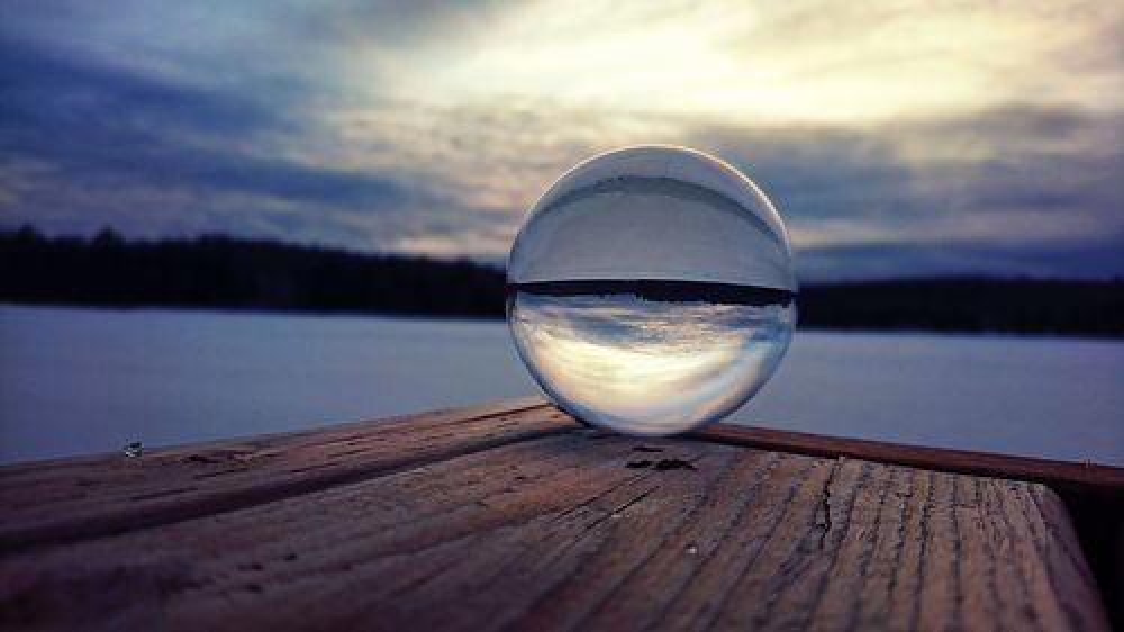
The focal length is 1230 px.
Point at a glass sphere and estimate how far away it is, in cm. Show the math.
Location: (650, 291)
Edges: (536, 378), (767, 199)
Size in pixels = √((767 - 536)² + (378 - 199)²) = 292 px
True size ≈ 8.0 cm
Distance from the camera = focal length × true size / size in pixels = 1230 × 8.0 / 292 = 33.7 cm
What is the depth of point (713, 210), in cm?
33.6
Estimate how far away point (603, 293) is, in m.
0.333
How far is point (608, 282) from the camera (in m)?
0.333
